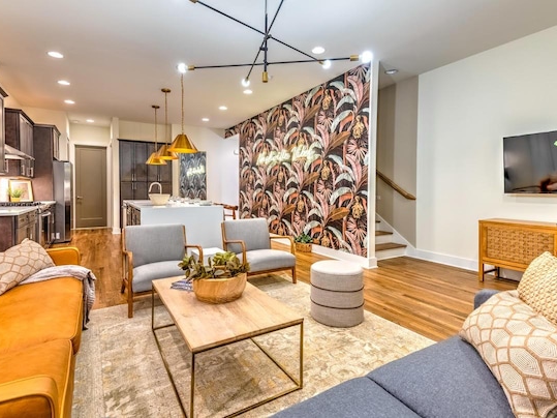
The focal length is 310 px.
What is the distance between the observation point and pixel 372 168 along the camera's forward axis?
4.65 metres

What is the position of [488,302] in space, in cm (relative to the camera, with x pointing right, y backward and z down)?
(102, -154, 45)

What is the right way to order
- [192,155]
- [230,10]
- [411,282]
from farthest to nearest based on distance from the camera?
[192,155] → [411,282] → [230,10]

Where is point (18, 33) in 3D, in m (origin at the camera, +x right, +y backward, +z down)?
(-3.13, -3.59, -2.11)

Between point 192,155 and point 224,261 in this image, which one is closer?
point 224,261

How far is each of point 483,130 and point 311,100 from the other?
2.79 metres

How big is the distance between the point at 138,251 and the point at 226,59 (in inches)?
120

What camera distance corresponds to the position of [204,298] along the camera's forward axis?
2009mm

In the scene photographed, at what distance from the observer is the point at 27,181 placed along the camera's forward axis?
20.2 feet

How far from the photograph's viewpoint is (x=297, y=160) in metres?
6.25

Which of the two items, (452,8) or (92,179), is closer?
(452,8)

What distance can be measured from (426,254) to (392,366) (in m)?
4.34

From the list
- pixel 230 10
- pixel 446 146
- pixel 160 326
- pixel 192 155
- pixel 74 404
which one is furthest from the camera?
pixel 192 155

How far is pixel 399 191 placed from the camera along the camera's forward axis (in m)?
5.52

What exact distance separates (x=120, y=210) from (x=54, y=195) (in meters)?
1.81

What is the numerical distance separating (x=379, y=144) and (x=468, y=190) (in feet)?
6.18

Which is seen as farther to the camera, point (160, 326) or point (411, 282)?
point (411, 282)

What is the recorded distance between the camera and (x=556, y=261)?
59.3 inches

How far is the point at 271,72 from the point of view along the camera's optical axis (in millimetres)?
4959

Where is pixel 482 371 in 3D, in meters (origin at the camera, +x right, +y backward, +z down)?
(0.81, -1.27, 0.65)

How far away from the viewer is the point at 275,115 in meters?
6.97

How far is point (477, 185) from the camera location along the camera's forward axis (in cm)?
452

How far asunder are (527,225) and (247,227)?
330 centimetres
